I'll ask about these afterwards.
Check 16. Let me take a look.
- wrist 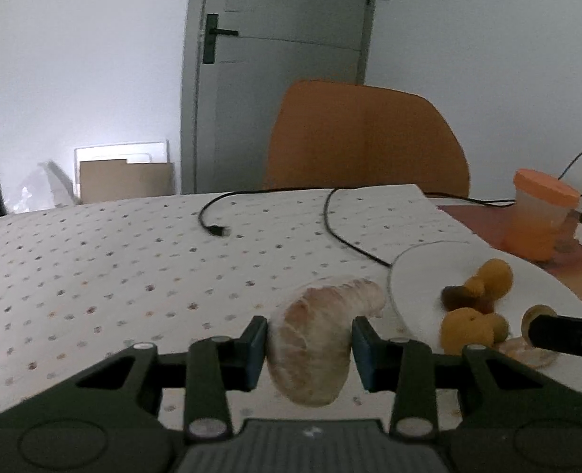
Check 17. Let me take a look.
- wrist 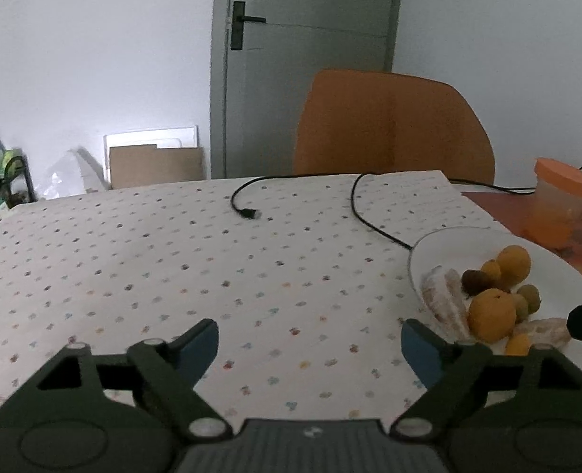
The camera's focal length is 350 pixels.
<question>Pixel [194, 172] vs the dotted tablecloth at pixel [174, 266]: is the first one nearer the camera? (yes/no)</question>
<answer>no</answer>
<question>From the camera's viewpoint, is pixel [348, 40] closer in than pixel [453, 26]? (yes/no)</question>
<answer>no</answer>
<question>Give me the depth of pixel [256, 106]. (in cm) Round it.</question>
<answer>156 centimetres</answer>
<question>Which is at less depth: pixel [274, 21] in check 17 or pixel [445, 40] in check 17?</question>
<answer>pixel [445, 40] in check 17</answer>
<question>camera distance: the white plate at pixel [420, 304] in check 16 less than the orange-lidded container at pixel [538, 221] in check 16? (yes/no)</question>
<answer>yes</answer>
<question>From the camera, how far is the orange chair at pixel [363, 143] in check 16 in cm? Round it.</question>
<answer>73 centimetres</answer>
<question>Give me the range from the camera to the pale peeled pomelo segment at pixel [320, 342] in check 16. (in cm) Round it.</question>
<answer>14 centimetres</answer>
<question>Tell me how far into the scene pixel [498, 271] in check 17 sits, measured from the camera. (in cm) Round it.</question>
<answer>29 centimetres</answer>
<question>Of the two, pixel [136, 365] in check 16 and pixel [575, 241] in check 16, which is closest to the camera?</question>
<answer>pixel [136, 365] in check 16</answer>
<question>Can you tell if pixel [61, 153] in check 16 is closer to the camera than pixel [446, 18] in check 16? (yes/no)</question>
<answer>no</answer>
